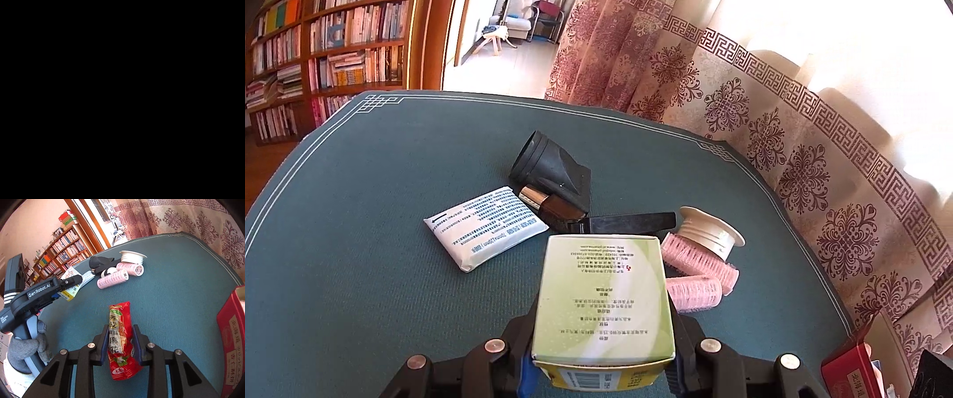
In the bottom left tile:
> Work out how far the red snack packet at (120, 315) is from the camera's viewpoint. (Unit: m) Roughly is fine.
It's about 0.11m away.
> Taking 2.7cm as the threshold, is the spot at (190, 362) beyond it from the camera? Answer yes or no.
yes
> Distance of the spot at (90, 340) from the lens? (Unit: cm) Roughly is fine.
15cm.
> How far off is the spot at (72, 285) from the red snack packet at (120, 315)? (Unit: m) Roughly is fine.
About 0.11m, straight-line.
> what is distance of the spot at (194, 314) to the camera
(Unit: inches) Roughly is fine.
Maybe 4in.
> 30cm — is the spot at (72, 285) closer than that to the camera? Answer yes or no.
yes
